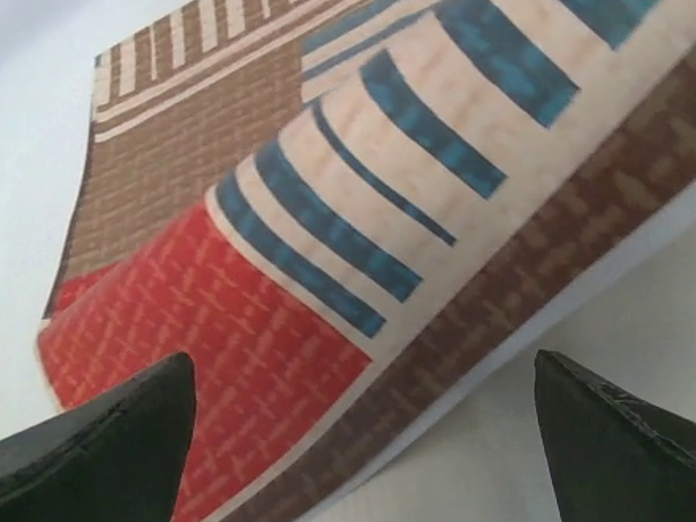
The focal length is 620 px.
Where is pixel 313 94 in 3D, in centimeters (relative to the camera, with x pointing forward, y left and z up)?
(32.5, 1.7, 8.6)

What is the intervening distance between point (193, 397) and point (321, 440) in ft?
0.25

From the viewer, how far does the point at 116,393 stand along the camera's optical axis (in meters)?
0.12

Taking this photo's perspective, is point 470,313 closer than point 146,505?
No

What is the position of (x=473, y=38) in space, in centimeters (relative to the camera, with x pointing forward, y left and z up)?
(13.8, -2.8, 4.9)

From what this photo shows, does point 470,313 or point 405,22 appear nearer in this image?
point 470,313

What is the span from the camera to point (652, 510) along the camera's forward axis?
85 millimetres

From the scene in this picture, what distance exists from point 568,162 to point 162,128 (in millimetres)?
304

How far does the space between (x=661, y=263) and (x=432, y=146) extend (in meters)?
0.09

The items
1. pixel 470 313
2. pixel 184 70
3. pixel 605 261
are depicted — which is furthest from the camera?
pixel 184 70

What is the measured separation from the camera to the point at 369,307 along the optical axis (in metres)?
0.18

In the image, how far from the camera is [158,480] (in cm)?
12.4

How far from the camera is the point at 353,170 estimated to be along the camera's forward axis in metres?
0.16

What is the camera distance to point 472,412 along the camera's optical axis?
0.20 metres

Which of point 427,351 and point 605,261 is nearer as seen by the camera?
point 605,261

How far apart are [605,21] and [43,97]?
0.49 m

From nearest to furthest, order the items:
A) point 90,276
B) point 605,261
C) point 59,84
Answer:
point 605,261 < point 90,276 < point 59,84

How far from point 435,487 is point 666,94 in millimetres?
132

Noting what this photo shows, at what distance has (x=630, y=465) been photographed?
0.09m

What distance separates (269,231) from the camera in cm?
18.8

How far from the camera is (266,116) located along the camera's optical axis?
33.6 centimetres

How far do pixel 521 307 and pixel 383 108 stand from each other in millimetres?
63

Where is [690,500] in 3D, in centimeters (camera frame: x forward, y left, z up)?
(7.5, -4.4, -3.1)
